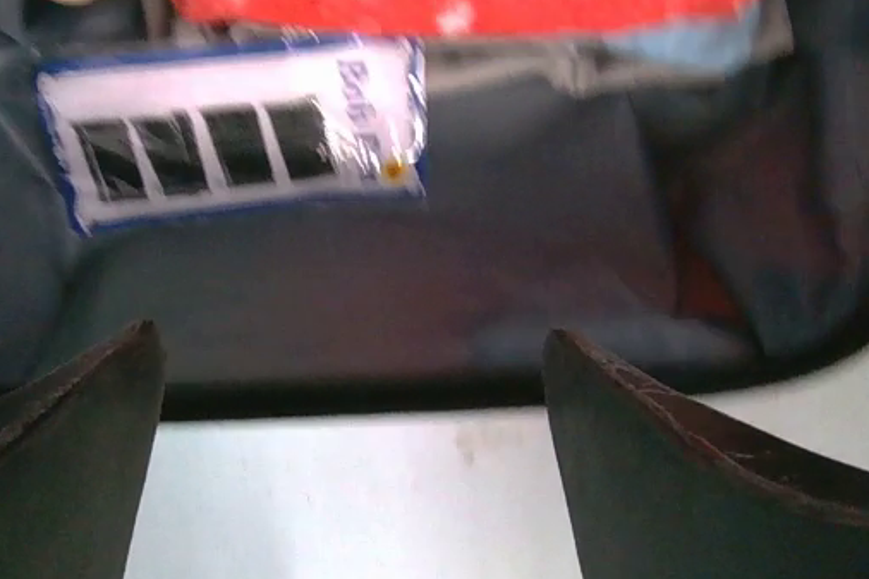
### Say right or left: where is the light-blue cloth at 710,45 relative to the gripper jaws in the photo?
right

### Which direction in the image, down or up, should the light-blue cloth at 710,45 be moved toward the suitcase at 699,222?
down

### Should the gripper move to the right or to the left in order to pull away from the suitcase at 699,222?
left

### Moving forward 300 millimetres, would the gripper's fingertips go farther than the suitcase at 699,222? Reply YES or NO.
YES

